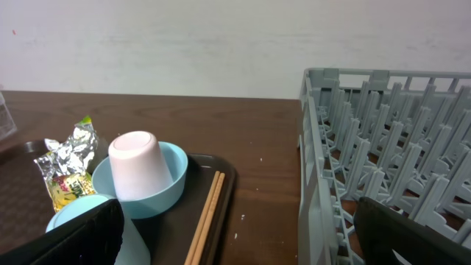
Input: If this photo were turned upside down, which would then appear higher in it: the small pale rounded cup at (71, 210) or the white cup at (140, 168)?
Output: The small pale rounded cup.
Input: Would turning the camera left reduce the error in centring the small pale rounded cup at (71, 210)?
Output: Yes.
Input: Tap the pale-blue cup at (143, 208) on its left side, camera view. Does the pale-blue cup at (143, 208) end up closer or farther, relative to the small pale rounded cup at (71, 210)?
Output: Farther.
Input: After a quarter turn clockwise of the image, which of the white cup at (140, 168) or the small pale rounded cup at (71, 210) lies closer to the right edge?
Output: The white cup.
